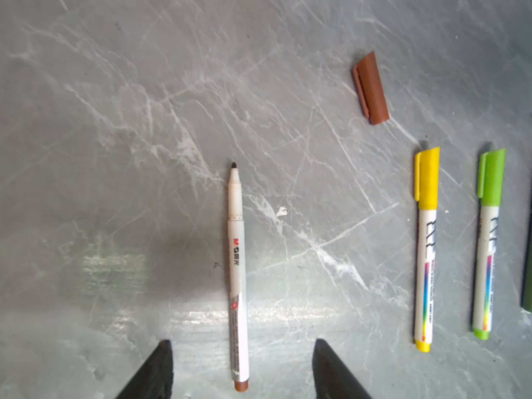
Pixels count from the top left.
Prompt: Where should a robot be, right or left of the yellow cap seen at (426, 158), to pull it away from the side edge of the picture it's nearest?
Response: left

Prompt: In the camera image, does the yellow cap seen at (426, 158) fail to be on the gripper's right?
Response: no

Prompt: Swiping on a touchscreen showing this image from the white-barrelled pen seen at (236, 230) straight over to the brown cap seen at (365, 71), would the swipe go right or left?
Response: right

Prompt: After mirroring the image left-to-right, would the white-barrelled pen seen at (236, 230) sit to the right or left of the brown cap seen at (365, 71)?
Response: right

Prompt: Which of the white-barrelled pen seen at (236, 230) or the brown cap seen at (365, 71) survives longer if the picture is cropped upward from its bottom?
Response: the brown cap

